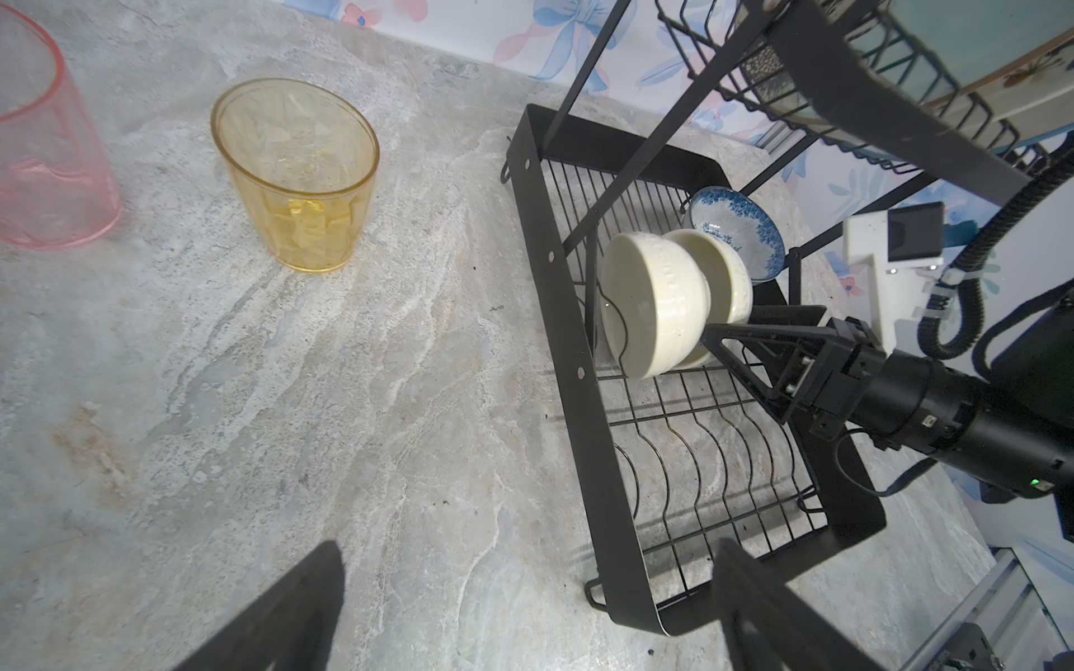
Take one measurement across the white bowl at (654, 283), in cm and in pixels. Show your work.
Physical size ≈ 11.0 cm
Edges: (648, 233), (662, 372)
Apparent size = √((662 - 648)² + (372 - 233)²) = 140 px
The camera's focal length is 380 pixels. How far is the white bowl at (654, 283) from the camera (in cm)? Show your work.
Distance = focal length · physical size / apparent size = 380 · 11.0 / 140 = 29.9 cm
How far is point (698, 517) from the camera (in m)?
0.336
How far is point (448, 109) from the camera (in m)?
0.411
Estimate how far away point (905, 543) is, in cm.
44.8
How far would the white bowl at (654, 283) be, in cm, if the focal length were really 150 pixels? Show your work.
Distance = focal length · physical size / apparent size = 150 · 11.0 / 140 = 11.8 cm
